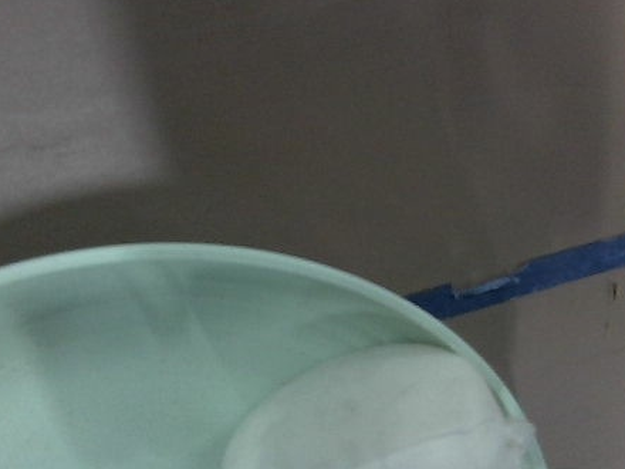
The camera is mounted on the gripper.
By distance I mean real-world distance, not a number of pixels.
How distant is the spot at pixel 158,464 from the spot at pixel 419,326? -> The actual distance between the spot at pixel 419,326 and the spot at pixel 158,464 is close to 7.5 cm.
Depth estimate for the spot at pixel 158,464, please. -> Seen from the camera, the spot at pixel 158,464 lies at a depth of 16.3 cm.
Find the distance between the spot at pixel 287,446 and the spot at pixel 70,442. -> The spot at pixel 70,442 lies at a distance from the spot at pixel 287,446 of about 5.5 cm.
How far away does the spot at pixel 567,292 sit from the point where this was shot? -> The camera depth at the spot at pixel 567,292 is 18.1 cm.
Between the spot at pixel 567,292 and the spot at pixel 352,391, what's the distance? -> The distance of the spot at pixel 567,292 from the spot at pixel 352,391 is about 7.4 cm.
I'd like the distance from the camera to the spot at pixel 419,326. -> Looking through the camera, the spot at pixel 419,326 is about 14.2 cm away.
